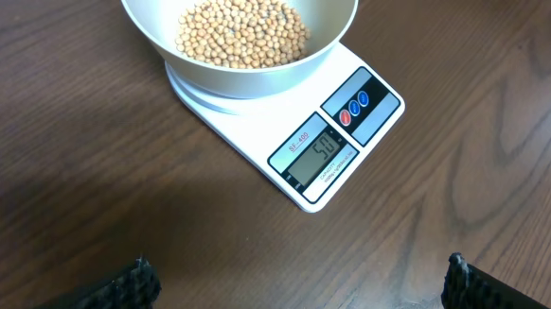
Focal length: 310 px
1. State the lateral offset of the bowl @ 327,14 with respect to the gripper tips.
right: 20 mm
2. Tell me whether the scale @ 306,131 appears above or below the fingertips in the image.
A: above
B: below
A: above
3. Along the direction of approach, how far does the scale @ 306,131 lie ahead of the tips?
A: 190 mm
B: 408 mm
A: 190 mm
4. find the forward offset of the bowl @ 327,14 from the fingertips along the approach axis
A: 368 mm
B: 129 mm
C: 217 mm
C: 217 mm
